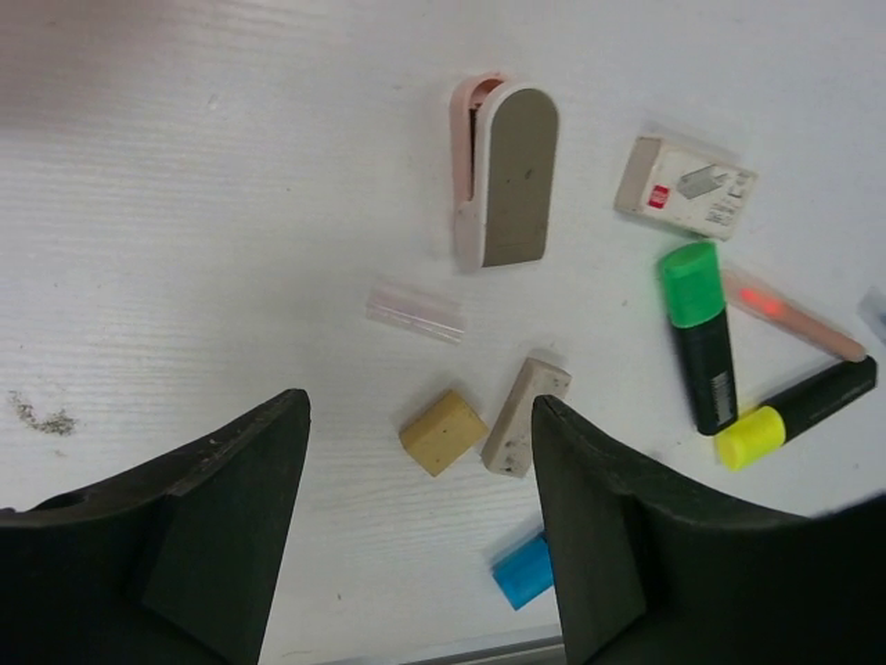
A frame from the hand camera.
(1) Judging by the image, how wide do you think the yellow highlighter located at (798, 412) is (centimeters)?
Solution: 2.3 centimeters
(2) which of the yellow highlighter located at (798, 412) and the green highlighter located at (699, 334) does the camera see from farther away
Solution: the yellow highlighter
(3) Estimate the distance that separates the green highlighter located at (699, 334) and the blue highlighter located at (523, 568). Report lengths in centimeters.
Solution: 14.2 centimeters
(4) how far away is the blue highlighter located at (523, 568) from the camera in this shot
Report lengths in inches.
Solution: 10.7 inches
